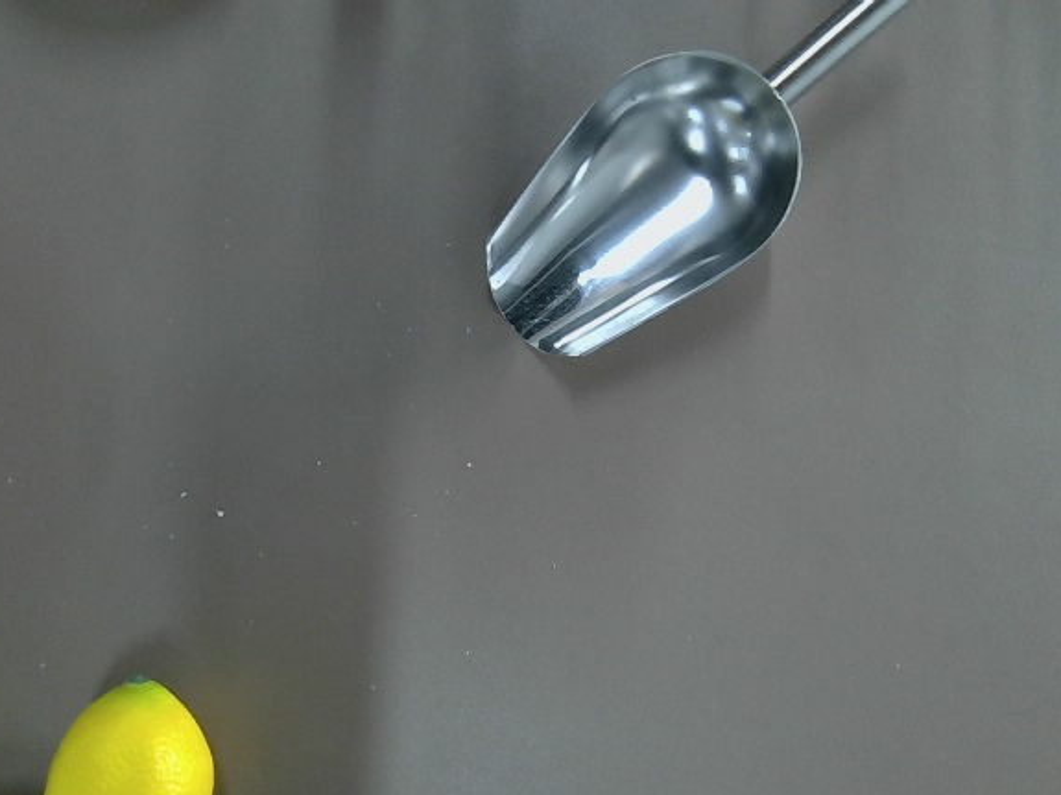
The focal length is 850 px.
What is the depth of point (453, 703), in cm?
39.1
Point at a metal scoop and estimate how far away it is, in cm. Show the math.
Pixel: (672, 179)
Opposite edges: (624, 77), (776, 230)
Apparent size = sqrt((776 - 624)^2 + (230 - 77)^2) = 216 px
Physical size: about 9.3 cm
Depth = focal length * physical size / apparent size = 850 * 9.3 / 216 = 36.6 cm
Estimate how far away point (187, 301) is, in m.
0.401
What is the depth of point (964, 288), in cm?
40.1
